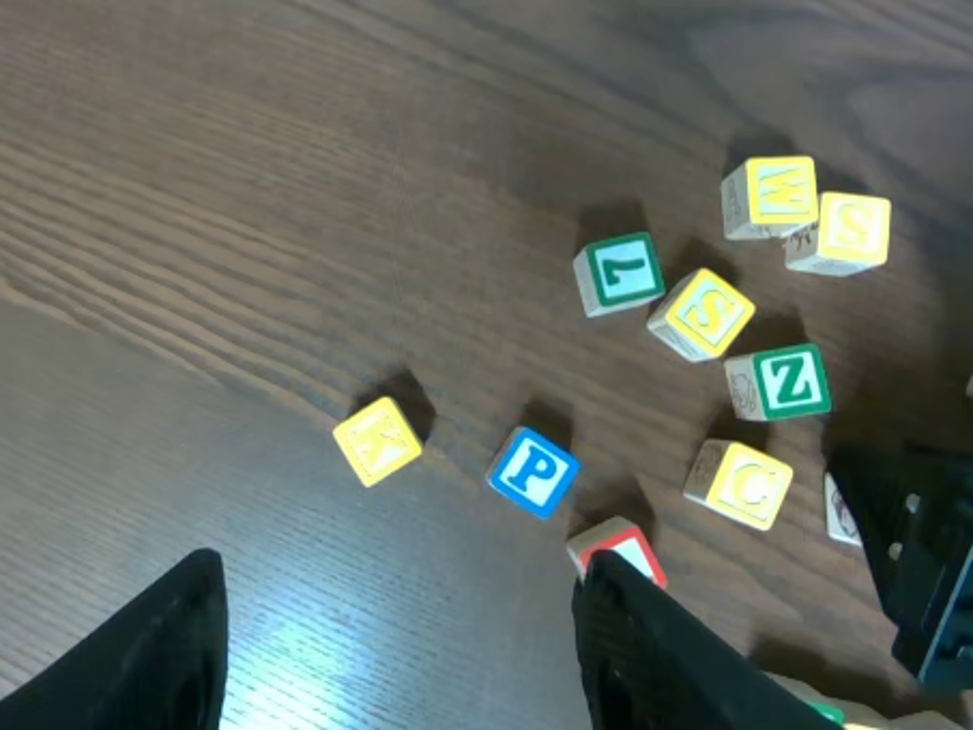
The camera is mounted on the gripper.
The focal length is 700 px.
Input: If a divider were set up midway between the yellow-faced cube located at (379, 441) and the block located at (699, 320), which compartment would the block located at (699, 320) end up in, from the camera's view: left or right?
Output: right
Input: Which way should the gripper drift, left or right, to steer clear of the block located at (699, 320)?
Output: left
